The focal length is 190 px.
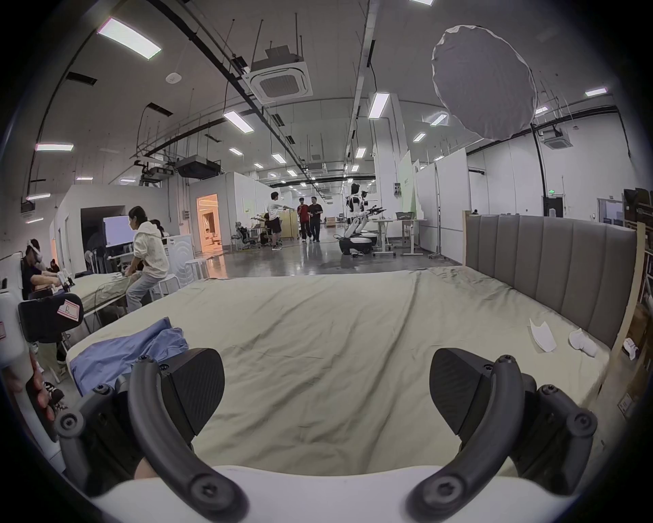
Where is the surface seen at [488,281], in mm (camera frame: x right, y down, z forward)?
(828, 101, 764)

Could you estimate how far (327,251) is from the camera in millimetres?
4972

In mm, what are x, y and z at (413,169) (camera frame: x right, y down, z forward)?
(1721, -1851, 3335)

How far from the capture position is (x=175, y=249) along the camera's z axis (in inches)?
87.71

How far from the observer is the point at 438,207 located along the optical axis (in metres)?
3.086

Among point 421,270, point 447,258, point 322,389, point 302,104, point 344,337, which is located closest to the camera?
point 322,389

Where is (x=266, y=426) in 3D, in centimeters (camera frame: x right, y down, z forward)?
(-10.6, 28.9, 25.0)

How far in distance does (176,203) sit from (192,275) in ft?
18.602

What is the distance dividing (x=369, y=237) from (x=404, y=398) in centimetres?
437.1

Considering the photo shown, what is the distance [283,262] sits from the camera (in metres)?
4.218

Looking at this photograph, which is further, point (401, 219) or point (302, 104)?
point (302, 104)

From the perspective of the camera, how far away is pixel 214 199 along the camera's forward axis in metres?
6.944

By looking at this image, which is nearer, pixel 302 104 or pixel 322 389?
pixel 322 389

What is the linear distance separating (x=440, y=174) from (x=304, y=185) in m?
5.988

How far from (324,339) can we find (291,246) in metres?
5.975

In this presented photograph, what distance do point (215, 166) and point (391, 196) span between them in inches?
259.11

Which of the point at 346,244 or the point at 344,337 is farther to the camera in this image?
the point at 346,244

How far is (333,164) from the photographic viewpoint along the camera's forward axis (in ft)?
27.546

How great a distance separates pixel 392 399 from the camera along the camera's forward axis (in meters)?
0.296

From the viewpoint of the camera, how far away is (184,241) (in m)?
2.443

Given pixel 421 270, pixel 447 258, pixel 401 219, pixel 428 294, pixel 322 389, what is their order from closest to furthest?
1. pixel 322 389
2. pixel 428 294
3. pixel 421 270
4. pixel 447 258
5. pixel 401 219

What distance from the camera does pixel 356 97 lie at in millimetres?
3956

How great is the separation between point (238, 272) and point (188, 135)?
13.597ft
